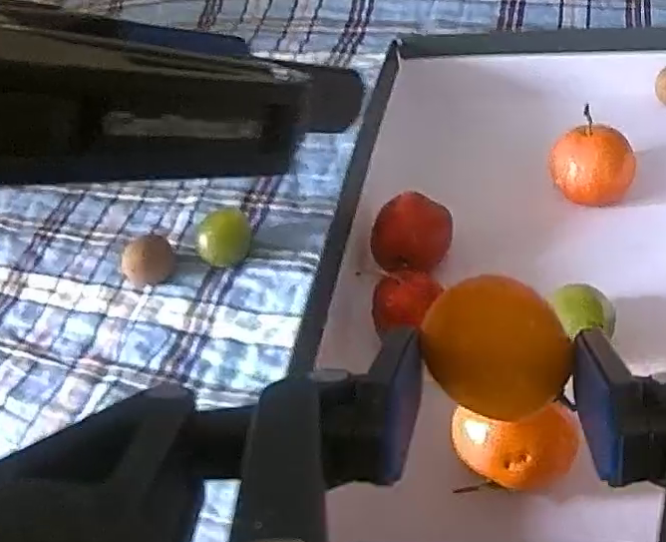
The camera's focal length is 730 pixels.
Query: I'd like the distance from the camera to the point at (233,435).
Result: 9.2 cm
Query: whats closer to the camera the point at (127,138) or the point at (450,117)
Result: the point at (127,138)
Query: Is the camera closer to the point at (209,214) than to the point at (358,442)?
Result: no
